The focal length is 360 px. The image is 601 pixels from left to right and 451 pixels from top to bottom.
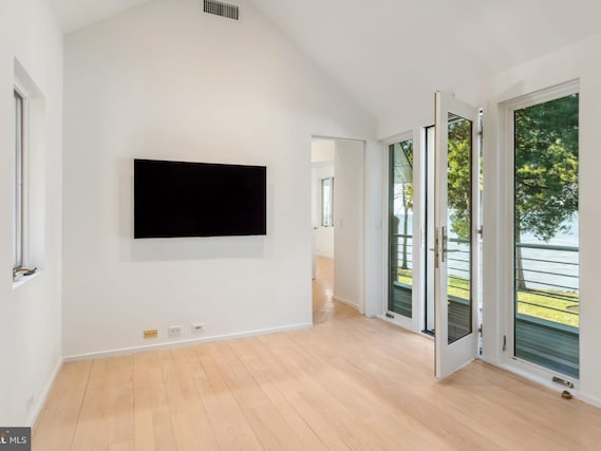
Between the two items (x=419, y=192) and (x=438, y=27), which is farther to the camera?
(x=419, y=192)

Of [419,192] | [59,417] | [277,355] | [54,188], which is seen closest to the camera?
[59,417]

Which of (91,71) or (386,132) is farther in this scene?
(386,132)

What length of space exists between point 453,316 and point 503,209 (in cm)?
103

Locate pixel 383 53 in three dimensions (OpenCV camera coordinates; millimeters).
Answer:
(841, -1737, 3678)

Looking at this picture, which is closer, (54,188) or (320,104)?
(54,188)

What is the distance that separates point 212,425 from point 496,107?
335 cm

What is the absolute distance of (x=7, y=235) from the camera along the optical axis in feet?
5.92

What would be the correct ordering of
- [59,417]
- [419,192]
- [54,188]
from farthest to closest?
[419,192]
[54,188]
[59,417]

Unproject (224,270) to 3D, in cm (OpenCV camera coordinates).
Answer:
(-81, 48, 386)

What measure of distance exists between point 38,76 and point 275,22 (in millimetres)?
2536

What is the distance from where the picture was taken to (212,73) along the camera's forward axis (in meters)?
3.77

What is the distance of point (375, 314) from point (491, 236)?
6.51 feet

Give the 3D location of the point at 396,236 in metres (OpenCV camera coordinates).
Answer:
(1.22, 0.13, 4.61)

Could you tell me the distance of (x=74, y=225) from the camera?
3245 mm

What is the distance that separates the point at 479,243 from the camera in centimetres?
337

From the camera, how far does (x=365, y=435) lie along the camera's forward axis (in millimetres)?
2177

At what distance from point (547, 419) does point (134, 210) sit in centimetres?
360

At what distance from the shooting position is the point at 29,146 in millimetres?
2568

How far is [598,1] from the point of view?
7.53ft

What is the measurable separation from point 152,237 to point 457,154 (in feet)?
9.60

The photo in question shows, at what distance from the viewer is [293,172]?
418cm

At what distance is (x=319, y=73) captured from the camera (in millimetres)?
4339
